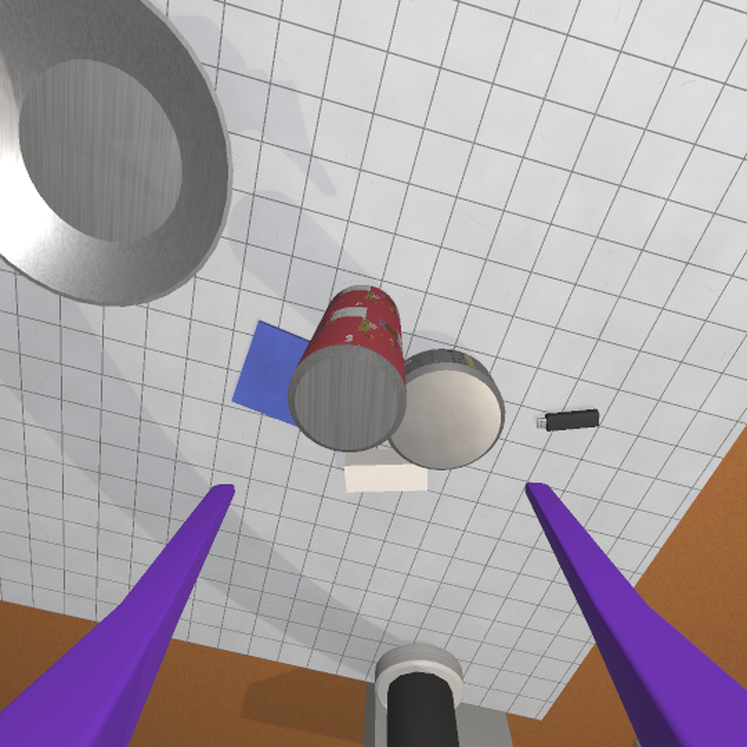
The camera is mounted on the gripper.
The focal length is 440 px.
> I need the offset from my fingertips to the plate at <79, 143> along my own left/right, up/down and forward/back axes. Reply in plain English.
Roughly 18.7 cm to the left, 11.7 cm up and 18.8 cm forward.
> The plug: still ahead of the fingertips after they advance 26 cm in the direction they face? Reply YES or NO.
NO
> Can you tell me the distance from the gripper's fingers to the surface at <560, 266>? Answer in a sentence.
The surface at <560, 266> is 22.5 cm away.
> Is the tile at <270, 371> positioned to the left or right of the gripper in this frame? Tell me briefly.
My answer: left.
> sideways move needed to align with the can at <448, 411>? Tell me briefly.
Roughly 4.9 cm to the right.
> Report the horizontal and vertical correction that brings the gripper in line with the can at <352, 374>. Answer in a sentence.
Slide 1.1 cm to the left and 1.7 cm up.
> From the hand camera, give the surface at <35, 42>'s vertical offset from the gripper centerline. Answer in a sentence.
Shift 16.8 cm up to line up.
